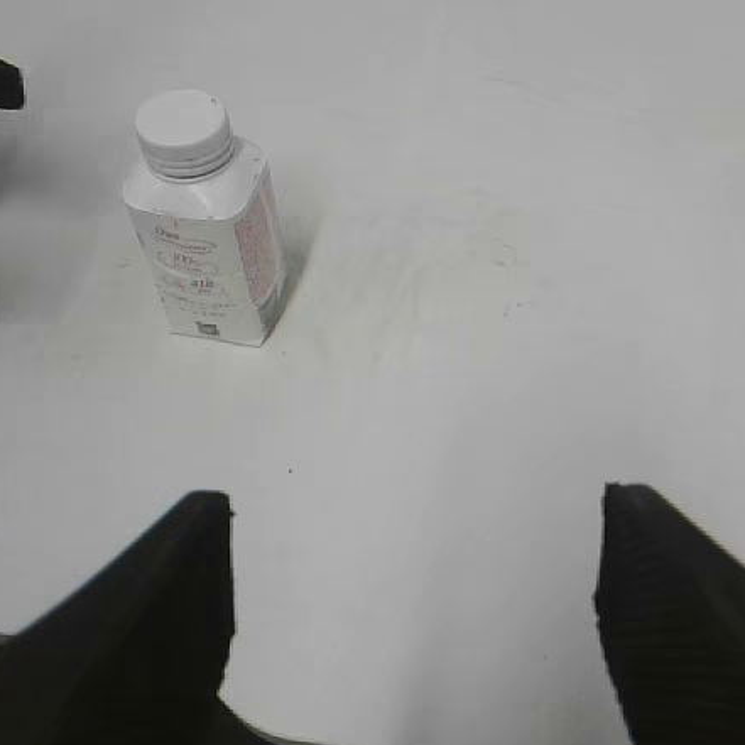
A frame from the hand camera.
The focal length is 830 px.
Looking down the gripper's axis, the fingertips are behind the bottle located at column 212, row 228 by 10 in.
